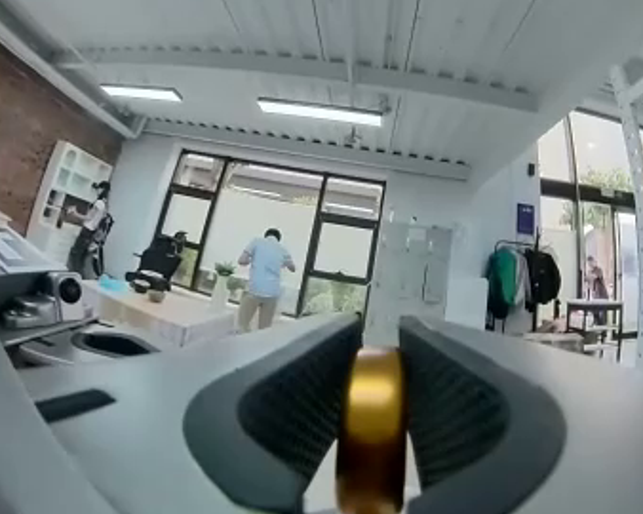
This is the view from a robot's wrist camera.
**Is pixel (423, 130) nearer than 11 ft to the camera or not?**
Yes.

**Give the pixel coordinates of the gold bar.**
(370, 415)

